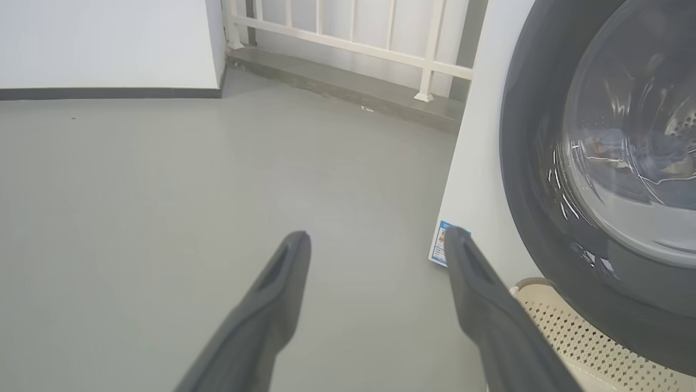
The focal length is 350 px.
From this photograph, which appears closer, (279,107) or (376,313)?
(376,313)

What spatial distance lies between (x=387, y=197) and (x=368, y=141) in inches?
14.55

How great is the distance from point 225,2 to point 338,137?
1002mm

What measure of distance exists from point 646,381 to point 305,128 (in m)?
1.220

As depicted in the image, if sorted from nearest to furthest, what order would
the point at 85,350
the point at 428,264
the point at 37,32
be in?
the point at 85,350, the point at 428,264, the point at 37,32

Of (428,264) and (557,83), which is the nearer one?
(557,83)

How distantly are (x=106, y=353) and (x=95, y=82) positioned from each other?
1.260m

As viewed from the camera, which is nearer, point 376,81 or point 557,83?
point 557,83

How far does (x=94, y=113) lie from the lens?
4.520ft

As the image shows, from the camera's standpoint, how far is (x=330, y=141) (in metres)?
1.278

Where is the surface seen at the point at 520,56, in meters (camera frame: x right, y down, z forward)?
(0.242, -0.196, 0.459)

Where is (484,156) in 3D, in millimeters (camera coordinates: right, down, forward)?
(238, -69, 575)

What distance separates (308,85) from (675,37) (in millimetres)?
1430

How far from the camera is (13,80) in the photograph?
4.478ft

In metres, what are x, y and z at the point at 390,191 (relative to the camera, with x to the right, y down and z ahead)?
(0.128, -0.012, 1.020)

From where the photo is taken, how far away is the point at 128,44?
4.568 feet

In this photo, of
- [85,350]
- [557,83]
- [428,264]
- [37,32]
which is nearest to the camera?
[557,83]

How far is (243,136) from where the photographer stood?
1.261 meters

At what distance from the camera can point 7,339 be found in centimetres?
58.8

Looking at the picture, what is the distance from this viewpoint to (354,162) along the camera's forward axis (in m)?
1.162

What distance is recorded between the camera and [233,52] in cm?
187.7

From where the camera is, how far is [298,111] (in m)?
1.501

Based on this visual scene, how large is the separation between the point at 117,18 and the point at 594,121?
5.185ft
